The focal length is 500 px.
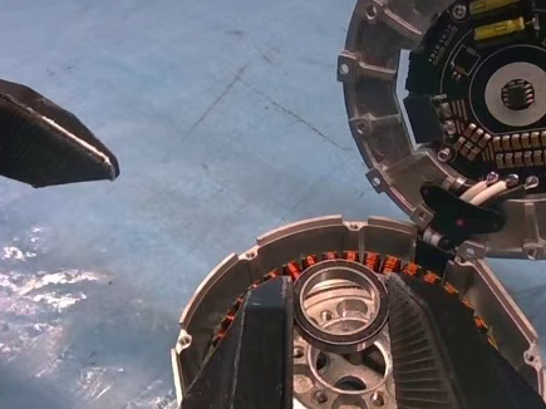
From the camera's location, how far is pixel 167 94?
29.0 centimetres

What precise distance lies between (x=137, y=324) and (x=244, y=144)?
10.6 cm

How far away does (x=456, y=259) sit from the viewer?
0.482ft

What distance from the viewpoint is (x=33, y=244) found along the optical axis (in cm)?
21.7

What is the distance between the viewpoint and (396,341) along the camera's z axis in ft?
0.302

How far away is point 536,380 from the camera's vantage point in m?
0.121

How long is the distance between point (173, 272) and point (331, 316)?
0.085 m

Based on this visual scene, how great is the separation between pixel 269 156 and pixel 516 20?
0.141 m

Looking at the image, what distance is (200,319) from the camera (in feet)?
0.483

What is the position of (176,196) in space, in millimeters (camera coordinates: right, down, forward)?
(-44, -3, 229)

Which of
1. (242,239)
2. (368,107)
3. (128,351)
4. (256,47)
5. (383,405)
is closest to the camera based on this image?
(383,405)

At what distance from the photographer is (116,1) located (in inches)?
15.32

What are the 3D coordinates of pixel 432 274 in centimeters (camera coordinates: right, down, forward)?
(4.9, 2.2, 15.1)

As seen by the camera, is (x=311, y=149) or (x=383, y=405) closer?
(x=383, y=405)

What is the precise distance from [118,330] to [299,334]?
8.3cm

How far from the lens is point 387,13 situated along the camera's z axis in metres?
0.125

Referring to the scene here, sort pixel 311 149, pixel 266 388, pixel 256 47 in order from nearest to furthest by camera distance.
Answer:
pixel 266 388 → pixel 311 149 → pixel 256 47

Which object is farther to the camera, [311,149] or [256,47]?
[256,47]

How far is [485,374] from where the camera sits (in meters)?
0.068

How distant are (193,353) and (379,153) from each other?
81 mm

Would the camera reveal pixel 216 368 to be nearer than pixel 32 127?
Yes

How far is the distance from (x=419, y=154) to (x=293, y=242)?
4.9 cm

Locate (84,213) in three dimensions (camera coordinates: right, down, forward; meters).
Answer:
(-0.086, 0.005, 0.227)
